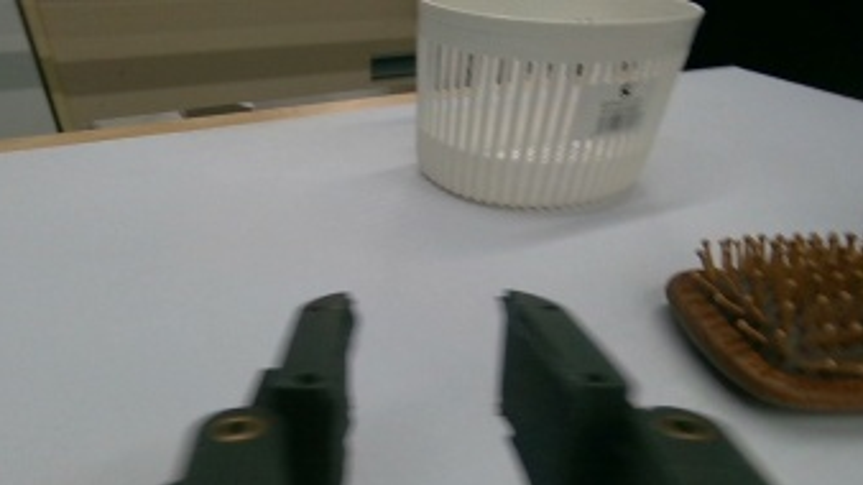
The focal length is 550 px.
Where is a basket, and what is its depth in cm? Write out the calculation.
Location: (550, 108)
Opposite edges: (417, 104), (667, 104)
Size in pixels = 667 − 417 = 250 px
Physical size ≈ 13.8 cm
Depth = focal length × physical size / size in pixels = 550 × 13.8 / 250 = 30.4 cm
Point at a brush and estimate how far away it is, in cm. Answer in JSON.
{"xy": [808, 317], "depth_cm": 19.7}
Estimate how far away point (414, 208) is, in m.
0.320
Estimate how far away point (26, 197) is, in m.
0.320
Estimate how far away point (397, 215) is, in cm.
31.2
